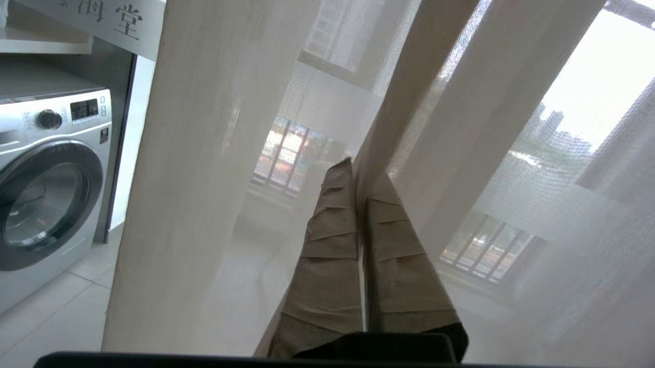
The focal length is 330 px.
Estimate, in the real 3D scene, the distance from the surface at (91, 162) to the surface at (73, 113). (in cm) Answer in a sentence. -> It's about 21.0cm.
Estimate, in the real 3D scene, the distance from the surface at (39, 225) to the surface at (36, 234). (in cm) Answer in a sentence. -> It's about 3.3cm.
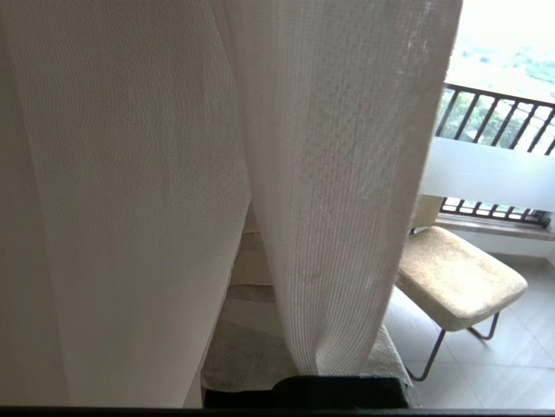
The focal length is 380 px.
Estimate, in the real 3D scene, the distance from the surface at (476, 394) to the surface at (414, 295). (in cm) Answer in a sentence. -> It's about 59.5cm.
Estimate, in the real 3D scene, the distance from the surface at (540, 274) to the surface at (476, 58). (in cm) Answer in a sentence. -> It's about 156.3cm.
